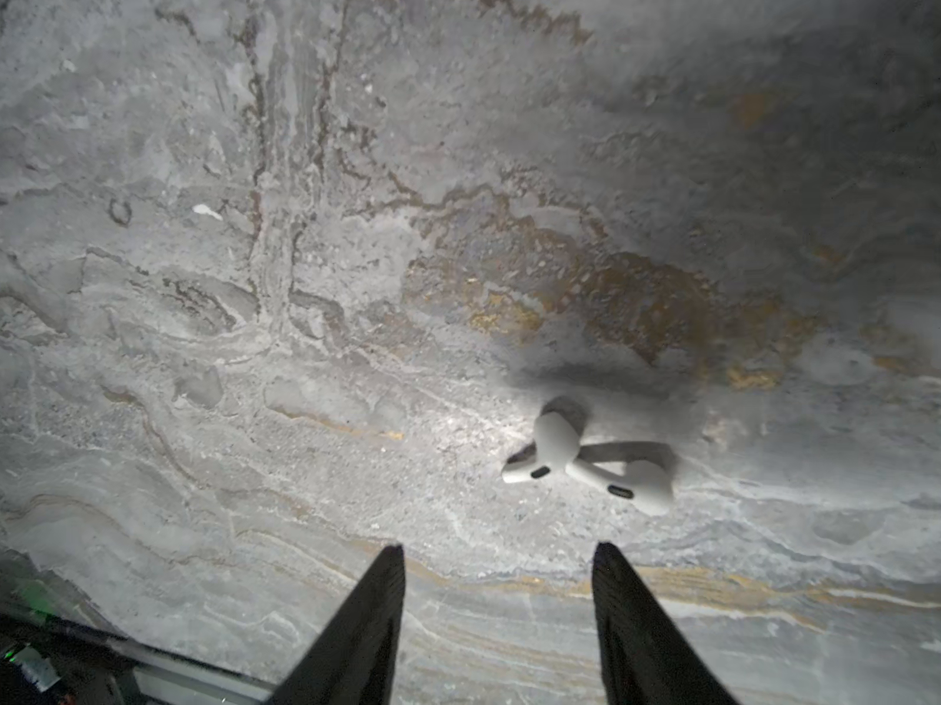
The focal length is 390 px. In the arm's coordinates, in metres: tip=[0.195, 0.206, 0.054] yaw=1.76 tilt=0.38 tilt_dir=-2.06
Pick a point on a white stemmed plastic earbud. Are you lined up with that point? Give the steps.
White stemmed plastic earbud: at (556, 437)
Where the gripper would land: (541, 475)
Offset right in the image: about 0.005 m
Offset up in the image: about 0.014 m
Image right, in the arm's axes = (cos(yaw), sin(yaw)) = (cos(1.76), sin(1.76)) = (-0.188, 0.982)
Image up, in the arm's axes = (-sin(yaw), cos(yaw)) = (-0.982, -0.188)
Move = offset right * image right + offset up * image up = 0.005 * (-0.188, 0.982) + 0.014 * (-0.982, -0.188) = (-0.015, 0.002) m
New position = tip + move = (0.195, 0.206) + (-0.015, 0.002) = (0.180, 0.208) m
Length of the move = sqrt((-0.015)^2 + 0.002^2) = 0.015 m
Lined up (within 0.02 m)? 0.015 < 0.02, so yes
